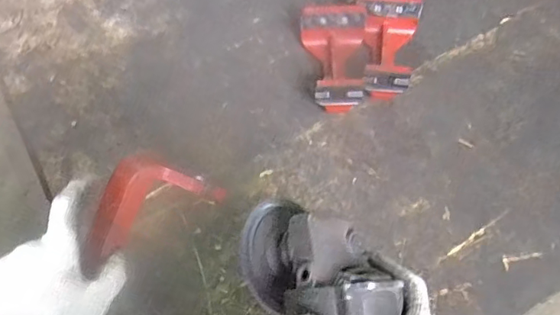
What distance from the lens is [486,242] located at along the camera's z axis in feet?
2.350

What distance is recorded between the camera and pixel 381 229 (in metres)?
0.727

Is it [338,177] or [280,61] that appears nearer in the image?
[338,177]

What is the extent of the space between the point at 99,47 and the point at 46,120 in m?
0.169

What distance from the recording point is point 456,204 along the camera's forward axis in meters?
0.748

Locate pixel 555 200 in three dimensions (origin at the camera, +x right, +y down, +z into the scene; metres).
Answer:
(0.391, 0.062, 0.736)

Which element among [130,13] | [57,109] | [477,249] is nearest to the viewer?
[477,249]

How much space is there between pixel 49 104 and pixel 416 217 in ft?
2.050

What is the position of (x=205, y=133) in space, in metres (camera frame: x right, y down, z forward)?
(-0.121, -0.038, 0.824)

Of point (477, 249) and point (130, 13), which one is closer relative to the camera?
point (477, 249)

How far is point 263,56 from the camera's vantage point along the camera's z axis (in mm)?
891

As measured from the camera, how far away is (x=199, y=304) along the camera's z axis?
67.5 centimetres

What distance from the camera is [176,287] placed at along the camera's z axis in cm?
68.7

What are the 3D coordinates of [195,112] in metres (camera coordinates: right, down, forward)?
(-0.140, -0.075, 0.845)

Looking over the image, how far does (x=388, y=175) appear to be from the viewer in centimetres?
77.4

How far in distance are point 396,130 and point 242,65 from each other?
0.284 metres

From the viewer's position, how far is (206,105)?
848mm

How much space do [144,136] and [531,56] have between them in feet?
2.168

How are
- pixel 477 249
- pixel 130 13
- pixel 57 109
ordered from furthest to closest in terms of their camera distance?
1. pixel 130 13
2. pixel 57 109
3. pixel 477 249

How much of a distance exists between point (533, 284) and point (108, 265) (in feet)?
1.820

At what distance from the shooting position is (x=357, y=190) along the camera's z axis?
76.7cm

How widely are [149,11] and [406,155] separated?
542mm

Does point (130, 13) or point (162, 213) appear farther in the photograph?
point (130, 13)
